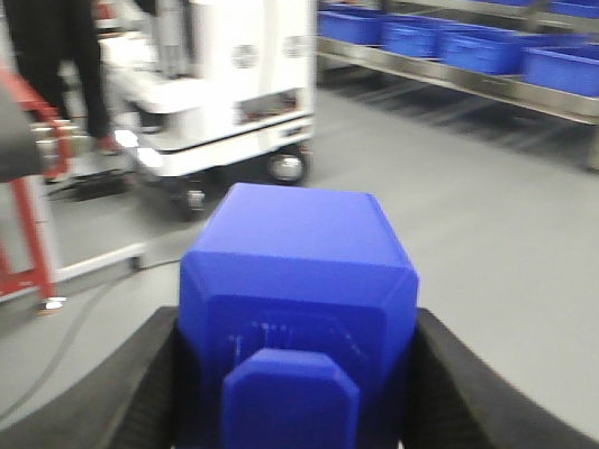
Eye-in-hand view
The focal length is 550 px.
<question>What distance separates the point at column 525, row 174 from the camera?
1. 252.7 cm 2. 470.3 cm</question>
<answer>1.</answer>
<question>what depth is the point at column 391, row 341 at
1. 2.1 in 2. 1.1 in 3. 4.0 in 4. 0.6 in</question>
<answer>3.</answer>
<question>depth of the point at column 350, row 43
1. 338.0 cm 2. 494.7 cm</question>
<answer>1.</answer>
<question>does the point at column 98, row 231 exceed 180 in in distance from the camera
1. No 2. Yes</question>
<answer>1.</answer>
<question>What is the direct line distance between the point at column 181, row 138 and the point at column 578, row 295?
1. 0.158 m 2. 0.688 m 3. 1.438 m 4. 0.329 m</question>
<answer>3.</answer>
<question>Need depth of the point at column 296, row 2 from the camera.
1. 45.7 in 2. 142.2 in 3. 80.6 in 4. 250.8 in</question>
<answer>3.</answer>
